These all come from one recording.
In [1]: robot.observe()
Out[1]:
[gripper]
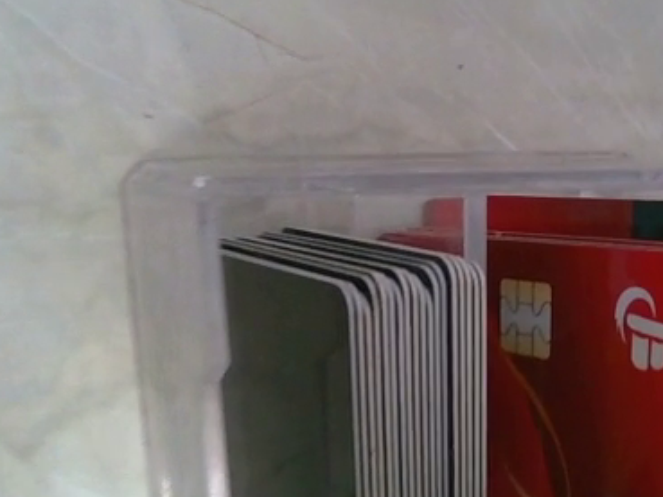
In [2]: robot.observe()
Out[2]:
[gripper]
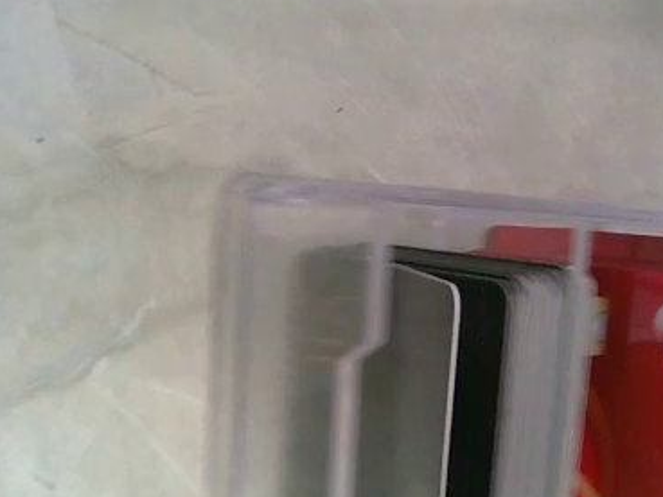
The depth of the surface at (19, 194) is 13.7 centimeters.
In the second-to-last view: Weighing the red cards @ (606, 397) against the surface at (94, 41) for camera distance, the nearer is the red cards @ (606, 397).
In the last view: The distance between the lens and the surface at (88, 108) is 13.9 centimeters.
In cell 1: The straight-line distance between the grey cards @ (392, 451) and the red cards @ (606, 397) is 2.9 centimeters.
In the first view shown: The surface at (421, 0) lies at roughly 13.2 centimeters from the camera.
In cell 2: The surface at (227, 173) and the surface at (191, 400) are 4.7 centimeters apart.
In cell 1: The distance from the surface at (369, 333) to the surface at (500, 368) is 2.7 centimeters.
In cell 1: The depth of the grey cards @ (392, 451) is 8.4 centimeters.
